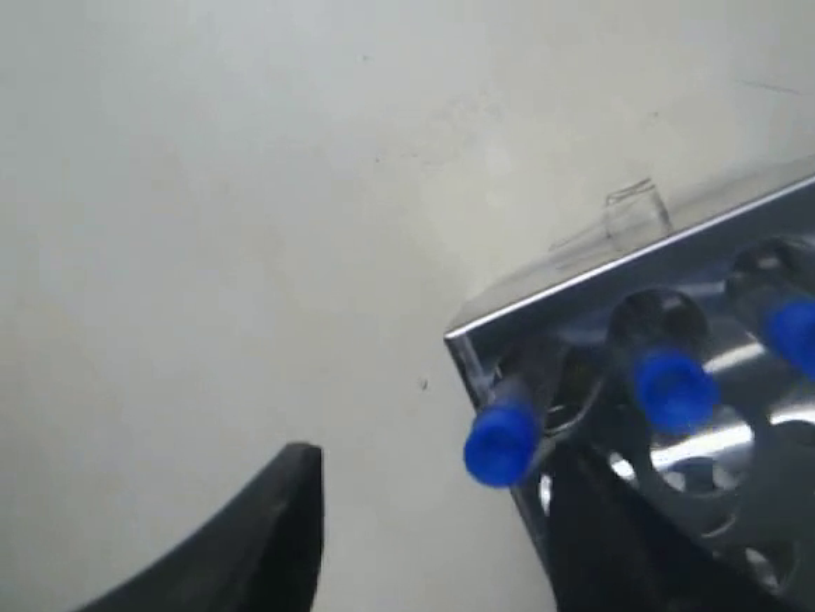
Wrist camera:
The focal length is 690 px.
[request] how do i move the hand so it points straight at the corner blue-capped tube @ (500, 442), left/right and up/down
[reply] Right by 1.0 cm, then up by 1.4 cm.
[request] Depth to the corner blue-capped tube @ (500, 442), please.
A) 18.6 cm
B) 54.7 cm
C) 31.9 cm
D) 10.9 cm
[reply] D
